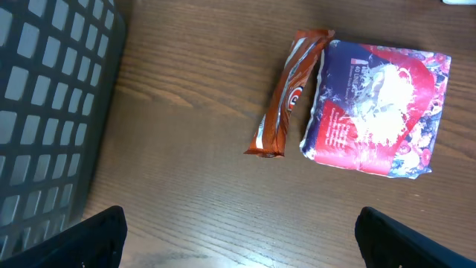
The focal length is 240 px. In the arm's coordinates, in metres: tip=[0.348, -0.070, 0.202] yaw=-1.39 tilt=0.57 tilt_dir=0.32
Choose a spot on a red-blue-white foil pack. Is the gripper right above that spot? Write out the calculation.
Red-blue-white foil pack: at (375, 112)
Going straight down, the gripper lands at: (253, 180)
Gap right in the image ≈ 0.124 m
Gap up in the image ≈ 0.073 m
Image right, in the arm's axes = (cos(yaw), sin(yaw)) = (cos(-1.39), sin(-1.39)) = (0.180, -0.984)
Image up, in the arm's axes = (-sin(yaw), cos(yaw)) = (0.984, 0.180)
Move = gap right · image right + gap up · image up = 0.124 · (0.180, -0.984) + 0.073 · (0.984, 0.180) = (0.094, -0.109) m
Goal = tip + move = (0.348, -0.070) + (0.094, -0.109) = (0.442, -0.179) m
Length of the move = √(0.094² + (-0.109)²) = 0.144 m
Lined up (within 0.02 m)? 0.144 ≥ 0.02, so no
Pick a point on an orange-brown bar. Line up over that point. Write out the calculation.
Orange-brown bar: at (266, 145)
Going straight down, the gripper lands at: (253, 180)
Gap right in the image ≈ 0.017 m
Gap up in the image ≈ 0.042 m
Image right, in the arm's axes = (cos(yaw), sin(yaw)) = (cos(-1.39), sin(-1.39)) = (0.180, -0.984)
Image up, in the arm's axes = (-sin(yaw), cos(yaw)) = (0.984, 0.180)
Move = gap right · image right + gap up · image up = 0.017 · (0.180, -0.984) + 0.042 · (0.984, 0.180) = (0.044, -0.009) m
Goal = tip + move = (0.348, -0.070) + (0.044, -0.009) = (0.392, -0.079) m
Length of the move = √(0.044² + (-0.009)²) = 0.045 m
Lined up before the move (within 0.02 m)? 0.045 ≥ 0.02, so no
